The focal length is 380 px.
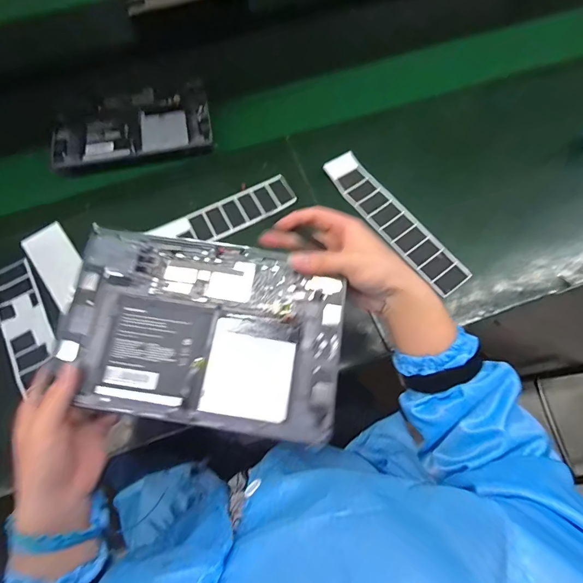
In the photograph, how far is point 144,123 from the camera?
0.624 meters

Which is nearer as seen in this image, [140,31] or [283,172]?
[283,172]

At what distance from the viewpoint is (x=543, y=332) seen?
1.108m

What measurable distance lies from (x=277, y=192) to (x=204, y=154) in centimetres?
13.8

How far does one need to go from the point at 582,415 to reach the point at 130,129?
4.719ft

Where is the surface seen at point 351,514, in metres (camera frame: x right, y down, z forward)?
(0.043, 0.158, 0.266)

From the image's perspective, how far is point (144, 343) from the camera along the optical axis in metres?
0.345

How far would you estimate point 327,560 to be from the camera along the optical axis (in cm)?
23.0

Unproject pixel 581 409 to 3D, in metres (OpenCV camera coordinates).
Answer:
(0.901, 0.366, 1.168)

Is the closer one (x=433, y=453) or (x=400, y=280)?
(x=400, y=280)

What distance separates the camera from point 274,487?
34.5 centimetres

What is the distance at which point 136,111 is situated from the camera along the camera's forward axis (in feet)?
2.070

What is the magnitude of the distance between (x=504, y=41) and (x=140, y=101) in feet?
2.187

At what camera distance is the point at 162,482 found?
549 mm

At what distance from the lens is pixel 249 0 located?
0.781 meters

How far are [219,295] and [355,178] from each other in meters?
0.338

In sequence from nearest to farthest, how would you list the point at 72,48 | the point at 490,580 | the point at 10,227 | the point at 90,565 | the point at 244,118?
the point at 490,580, the point at 90,565, the point at 10,227, the point at 244,118, the point at 72,48

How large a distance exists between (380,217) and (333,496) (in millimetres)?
399

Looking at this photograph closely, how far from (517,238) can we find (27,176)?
876 mm

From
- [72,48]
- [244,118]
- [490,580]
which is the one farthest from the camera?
[72,48]

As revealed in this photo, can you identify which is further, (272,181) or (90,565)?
(272,181)

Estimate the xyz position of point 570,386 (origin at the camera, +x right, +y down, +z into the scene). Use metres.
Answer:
(0.897, 0.305, 1.210)

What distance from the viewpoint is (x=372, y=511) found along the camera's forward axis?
26.5cm
